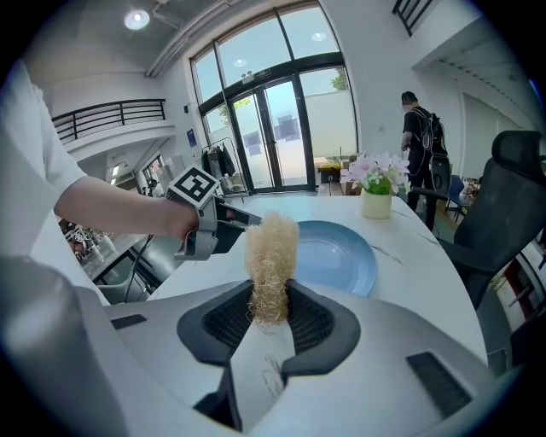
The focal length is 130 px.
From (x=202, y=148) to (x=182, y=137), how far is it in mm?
873

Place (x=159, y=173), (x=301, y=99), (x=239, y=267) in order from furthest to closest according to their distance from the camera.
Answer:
(x=159, y=173) > (x=301, y=99) > (x=239, y=267)

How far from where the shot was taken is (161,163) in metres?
3.828

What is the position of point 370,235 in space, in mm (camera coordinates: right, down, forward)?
(262, 51, 288)

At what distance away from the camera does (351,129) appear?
1.883m

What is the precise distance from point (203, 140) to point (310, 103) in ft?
9.008

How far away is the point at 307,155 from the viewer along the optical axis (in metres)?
2.407

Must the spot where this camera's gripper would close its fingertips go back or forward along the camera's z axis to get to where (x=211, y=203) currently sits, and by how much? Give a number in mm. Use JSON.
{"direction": "forward", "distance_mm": 97}

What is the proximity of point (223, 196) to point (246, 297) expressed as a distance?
3926 millimetres

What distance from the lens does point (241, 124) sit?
2576 millimetres

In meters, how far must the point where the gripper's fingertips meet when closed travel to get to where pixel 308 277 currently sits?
0.169

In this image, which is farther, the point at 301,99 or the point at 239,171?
the point at 239,171

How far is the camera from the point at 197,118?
2.640 meters

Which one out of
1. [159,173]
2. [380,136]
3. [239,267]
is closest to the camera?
[239,267]

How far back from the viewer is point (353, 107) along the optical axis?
163.9cm

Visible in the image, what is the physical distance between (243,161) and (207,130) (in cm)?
144.1

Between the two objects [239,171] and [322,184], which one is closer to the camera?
[322,184]

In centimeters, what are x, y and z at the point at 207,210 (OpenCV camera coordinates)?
(-10.3, -1.0, 19.8)

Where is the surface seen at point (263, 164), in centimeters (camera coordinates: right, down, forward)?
(-18.5, -122.9, 290.3)

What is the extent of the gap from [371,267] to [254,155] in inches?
123.59

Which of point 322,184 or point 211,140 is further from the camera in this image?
point 211,140

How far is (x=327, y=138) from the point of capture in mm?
2144

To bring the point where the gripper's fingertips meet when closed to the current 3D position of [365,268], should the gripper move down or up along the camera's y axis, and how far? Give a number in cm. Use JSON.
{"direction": "down", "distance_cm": 4.4}

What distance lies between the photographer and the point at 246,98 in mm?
2211

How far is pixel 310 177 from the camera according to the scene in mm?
2607

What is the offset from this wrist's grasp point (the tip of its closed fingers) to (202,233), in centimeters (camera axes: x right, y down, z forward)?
(-10.7, -2.5, 9.2)

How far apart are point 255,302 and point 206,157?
3455 mm
